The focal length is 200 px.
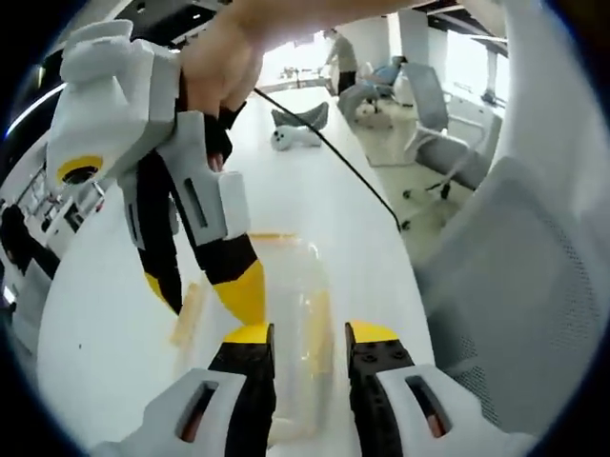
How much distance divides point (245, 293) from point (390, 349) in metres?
0.079

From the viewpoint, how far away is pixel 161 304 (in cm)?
21.6

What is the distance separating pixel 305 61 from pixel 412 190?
3358 mm

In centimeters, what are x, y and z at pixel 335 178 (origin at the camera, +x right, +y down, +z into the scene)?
(4.7, -9.5, 37.1)

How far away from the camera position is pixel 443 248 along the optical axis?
0.635 ft

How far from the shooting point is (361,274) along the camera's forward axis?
0.228 m

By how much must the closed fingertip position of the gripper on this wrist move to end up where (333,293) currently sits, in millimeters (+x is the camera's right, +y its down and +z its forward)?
(28, 21, 92)

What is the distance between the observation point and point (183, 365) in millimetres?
159

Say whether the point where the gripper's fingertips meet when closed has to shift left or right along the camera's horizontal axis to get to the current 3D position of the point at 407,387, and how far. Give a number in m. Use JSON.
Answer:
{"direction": "right", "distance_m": 0.033}

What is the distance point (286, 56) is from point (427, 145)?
13.117ft

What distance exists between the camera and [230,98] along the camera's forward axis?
0.113m

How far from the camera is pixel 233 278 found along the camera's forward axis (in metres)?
0.099

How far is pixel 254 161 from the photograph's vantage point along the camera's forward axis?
0.463 meters

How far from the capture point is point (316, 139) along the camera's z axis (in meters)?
0.482

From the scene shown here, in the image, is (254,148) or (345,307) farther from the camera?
(254,148)

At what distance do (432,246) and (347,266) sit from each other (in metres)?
0.109

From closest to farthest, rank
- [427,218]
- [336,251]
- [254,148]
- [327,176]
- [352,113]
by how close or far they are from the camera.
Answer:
1. [336,251]
2. [327,176]
3. [254,148]
4. [427,218]
5. [352,113]

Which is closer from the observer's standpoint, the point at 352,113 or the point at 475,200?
the point at 475,200

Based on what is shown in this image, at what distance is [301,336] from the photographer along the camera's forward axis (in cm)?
18.5

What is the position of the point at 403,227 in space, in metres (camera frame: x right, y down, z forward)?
(0.622, -0.013, 1.251)

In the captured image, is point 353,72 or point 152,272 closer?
point 152,272

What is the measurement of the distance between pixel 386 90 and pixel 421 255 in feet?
9.576

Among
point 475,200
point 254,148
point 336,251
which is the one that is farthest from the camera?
point 254,148

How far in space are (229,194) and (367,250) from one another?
201 millimetres

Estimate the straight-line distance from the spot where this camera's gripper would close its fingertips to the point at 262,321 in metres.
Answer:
0.030

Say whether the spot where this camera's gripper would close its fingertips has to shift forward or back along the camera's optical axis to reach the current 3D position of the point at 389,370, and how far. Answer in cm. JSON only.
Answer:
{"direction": "back", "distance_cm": 6.9}

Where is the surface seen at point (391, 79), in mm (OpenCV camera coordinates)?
(1136, -2099, 2096)
